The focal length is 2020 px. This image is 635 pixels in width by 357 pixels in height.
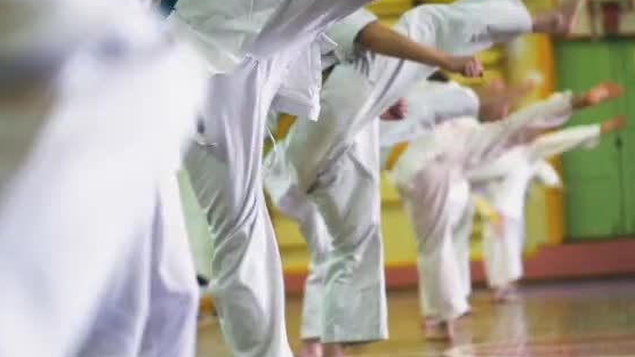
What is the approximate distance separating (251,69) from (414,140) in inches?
165

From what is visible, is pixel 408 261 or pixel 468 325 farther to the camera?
pixel 408 261

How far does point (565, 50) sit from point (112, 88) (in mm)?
13064

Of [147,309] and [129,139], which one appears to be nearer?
[129,139]

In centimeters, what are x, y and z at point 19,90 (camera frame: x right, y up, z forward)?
(-22, 6, 149)

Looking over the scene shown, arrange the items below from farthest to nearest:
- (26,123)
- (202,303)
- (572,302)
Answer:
1. (202,303)
2. (572,302)
3. (26,123)

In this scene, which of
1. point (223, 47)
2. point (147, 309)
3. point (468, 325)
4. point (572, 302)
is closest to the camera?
point (147, 309)

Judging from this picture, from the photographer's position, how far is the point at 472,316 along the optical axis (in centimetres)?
911

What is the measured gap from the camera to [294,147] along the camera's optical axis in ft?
17.3

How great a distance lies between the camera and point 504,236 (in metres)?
11.8

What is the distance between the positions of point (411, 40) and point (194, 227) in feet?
13.7

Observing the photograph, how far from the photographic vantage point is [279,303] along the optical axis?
377cm

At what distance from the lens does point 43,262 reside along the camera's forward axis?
1414 millimetres

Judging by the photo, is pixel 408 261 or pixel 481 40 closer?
pixel 481 40

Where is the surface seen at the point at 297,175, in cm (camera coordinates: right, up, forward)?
(-5, 1, 536)

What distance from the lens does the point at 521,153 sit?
1183 centimetres

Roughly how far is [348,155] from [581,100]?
3.10m

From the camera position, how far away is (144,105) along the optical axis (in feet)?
5.20

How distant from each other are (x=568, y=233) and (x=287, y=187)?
8967mm

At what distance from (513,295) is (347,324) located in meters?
6.39

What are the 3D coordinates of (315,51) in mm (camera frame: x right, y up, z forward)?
(-4, 267, 4266)

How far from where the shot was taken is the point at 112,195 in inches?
59.1

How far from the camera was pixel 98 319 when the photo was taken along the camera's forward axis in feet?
7.57
